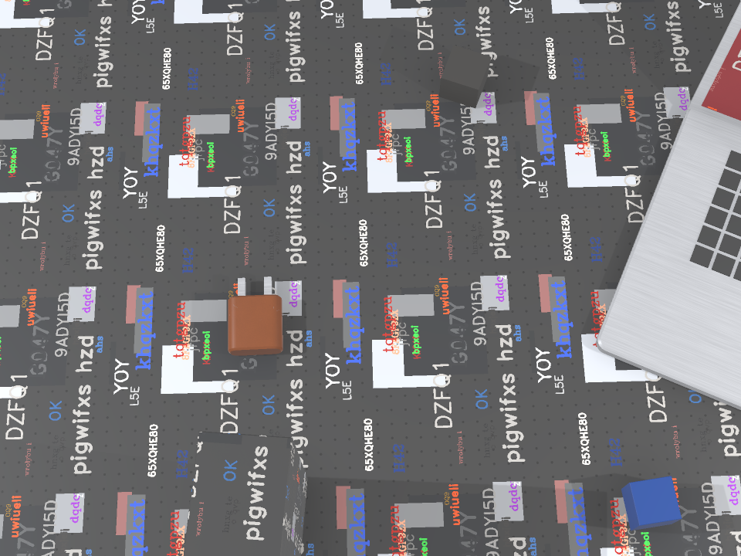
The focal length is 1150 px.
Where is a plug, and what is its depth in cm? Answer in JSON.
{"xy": [255, 321], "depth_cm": 94.0}
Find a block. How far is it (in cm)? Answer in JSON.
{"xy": [651, 503], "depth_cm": 87.7}
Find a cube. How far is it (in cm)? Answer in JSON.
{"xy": [464, 76], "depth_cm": 99.7}
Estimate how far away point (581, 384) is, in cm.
94.2
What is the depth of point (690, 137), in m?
1.001
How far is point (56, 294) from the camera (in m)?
0.971
